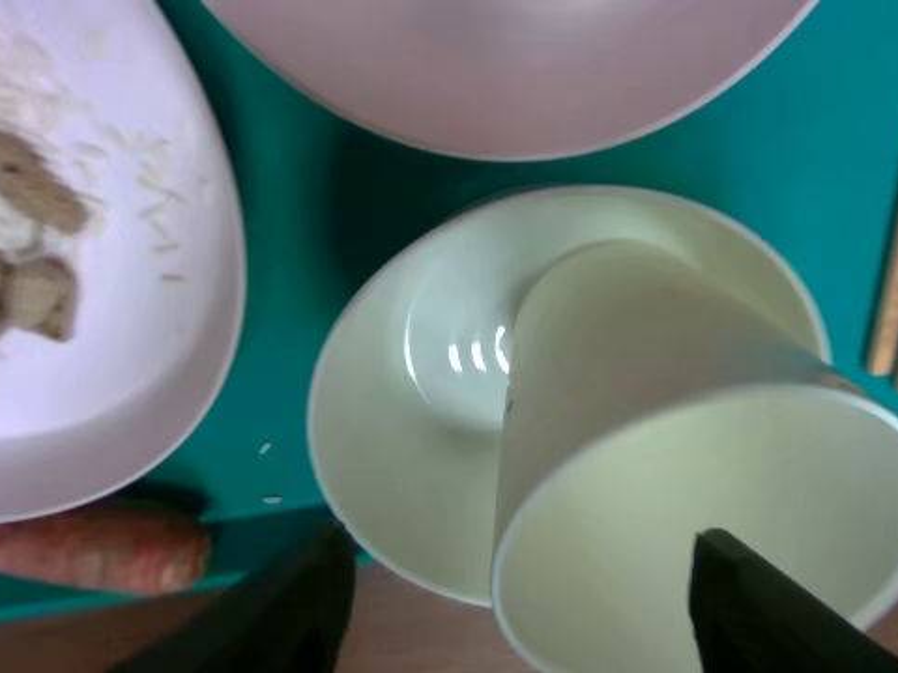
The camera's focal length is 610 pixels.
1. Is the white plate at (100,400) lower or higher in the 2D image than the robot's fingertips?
The white plate at (100,400) is higher in the 2D image.
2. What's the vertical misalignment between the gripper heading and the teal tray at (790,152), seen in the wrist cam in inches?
2 in up relative to the gripper axis.
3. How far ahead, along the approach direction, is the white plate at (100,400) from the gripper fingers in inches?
3 in ahead.
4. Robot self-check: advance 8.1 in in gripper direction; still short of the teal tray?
No
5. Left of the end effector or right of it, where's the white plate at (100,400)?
Pretty sure it's left.
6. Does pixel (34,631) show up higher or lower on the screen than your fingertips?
Pixel (34,631) is lower in the picture.
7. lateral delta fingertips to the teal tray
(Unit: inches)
Roughly 3 in to the right.
